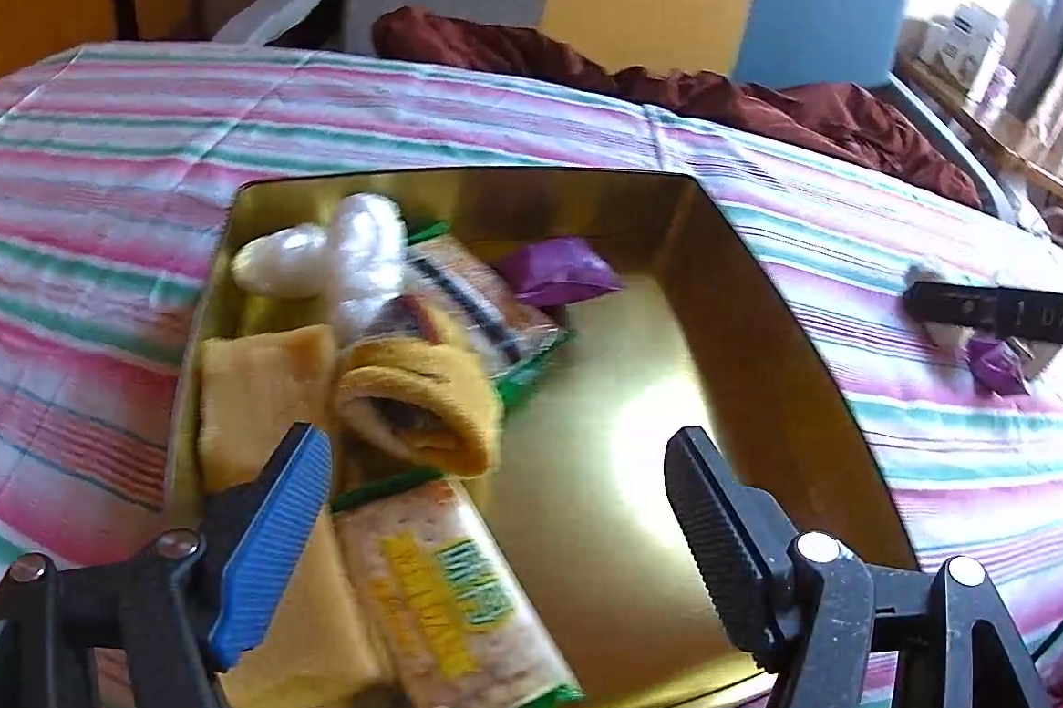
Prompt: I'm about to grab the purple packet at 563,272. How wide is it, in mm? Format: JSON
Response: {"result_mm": 51}

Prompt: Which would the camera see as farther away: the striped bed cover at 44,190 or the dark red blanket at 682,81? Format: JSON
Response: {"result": "dark red blanket"}

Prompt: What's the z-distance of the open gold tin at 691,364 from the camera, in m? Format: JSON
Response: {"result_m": 0.291}

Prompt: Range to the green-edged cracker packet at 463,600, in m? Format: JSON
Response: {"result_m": 0.167}

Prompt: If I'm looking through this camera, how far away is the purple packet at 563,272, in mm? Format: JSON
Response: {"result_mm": 280}

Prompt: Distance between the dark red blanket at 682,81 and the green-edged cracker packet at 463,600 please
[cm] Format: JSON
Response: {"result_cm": 53.5}

